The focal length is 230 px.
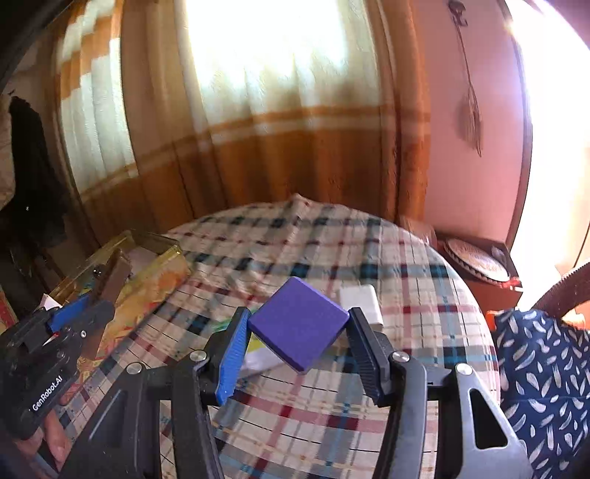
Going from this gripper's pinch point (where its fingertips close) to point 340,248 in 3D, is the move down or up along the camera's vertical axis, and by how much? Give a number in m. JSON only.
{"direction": "up", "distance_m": 0.044}

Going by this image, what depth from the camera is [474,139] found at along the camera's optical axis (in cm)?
48.7

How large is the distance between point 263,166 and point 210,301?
504mm

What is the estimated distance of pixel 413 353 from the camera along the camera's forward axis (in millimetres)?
151

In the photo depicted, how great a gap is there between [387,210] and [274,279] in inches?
17.55

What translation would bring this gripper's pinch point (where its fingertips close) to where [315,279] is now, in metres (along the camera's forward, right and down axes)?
(0.126, 0.019, -0.008)

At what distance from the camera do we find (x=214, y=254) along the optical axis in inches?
13.14

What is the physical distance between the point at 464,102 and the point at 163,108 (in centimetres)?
99.6

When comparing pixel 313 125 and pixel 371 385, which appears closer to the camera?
pixel 371 385

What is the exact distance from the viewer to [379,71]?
38.3cm

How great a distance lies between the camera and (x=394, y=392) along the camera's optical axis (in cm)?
6.1

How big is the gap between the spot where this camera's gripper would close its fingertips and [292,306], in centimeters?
1.9

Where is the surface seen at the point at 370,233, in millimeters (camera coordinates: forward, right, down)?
(298, 99, -28)

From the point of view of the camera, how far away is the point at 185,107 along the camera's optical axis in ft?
1.90

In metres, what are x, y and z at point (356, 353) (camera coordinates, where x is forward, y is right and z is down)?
(0.094, 0.027, 0.045)

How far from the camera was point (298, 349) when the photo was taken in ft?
0.33

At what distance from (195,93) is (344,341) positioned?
765 mm

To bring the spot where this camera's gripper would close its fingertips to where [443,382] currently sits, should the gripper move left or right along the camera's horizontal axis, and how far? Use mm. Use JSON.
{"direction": "right", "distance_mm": 52}

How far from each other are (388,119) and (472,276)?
46.9cm

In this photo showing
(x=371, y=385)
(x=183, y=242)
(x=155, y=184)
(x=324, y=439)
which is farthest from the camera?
(x=155, y=184)

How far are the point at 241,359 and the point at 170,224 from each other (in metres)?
0.82

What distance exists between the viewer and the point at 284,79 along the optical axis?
0.51m

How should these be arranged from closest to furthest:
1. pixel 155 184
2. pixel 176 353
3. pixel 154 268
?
pixel 176 353
pixel 154 268
pixel 155 184

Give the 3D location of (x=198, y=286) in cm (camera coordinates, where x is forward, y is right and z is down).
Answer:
(27.4, -12.9, 4.2)

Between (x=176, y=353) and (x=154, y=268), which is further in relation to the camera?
(x=154, y=268)

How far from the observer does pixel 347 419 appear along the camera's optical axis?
0.405 ft

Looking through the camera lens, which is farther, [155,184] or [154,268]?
[155,184]
